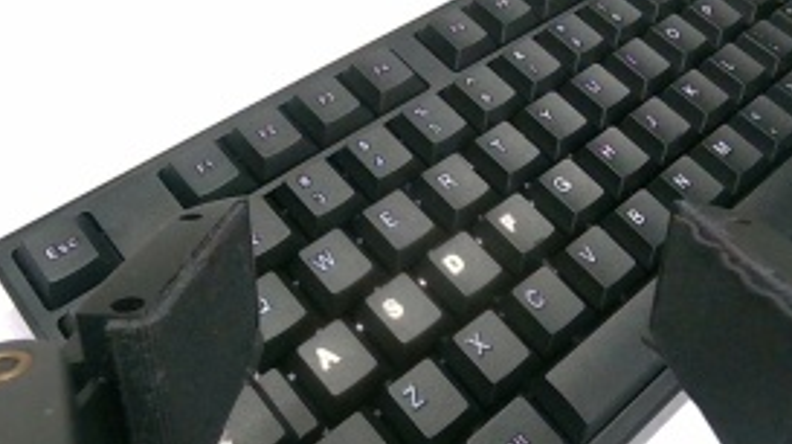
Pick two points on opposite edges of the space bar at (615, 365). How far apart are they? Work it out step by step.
Actual span ≈ 1.5 cm
Edges: (590, 340), (640, 389)
Apparent span = √((640 - 590)² + (389 - 340)²) = 70 px
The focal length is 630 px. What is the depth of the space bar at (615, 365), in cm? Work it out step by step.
Distance = focal length × actual span / apparent span = 630 × 1.5 / 70 = 13.5 cm
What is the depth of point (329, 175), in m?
0.156
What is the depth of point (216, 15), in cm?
21.0
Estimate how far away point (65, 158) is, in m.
0.178
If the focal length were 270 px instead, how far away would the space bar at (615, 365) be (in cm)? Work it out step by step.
Distance = focal length × actual span / apparent span = 270 × 1.5 / 70 = 5.8 cm
